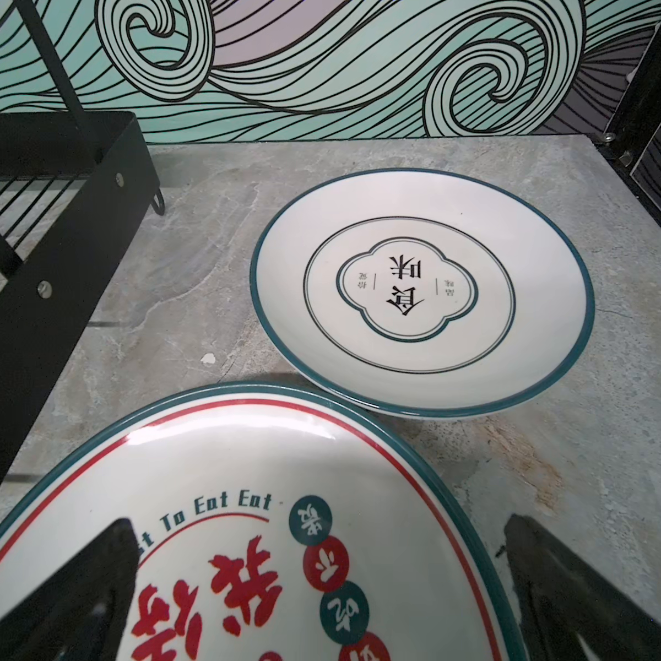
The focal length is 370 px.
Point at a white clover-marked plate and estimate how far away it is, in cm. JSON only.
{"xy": [423, 299], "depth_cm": 24.2}
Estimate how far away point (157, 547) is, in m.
0.16
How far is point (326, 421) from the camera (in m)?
0.18
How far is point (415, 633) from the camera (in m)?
0.14
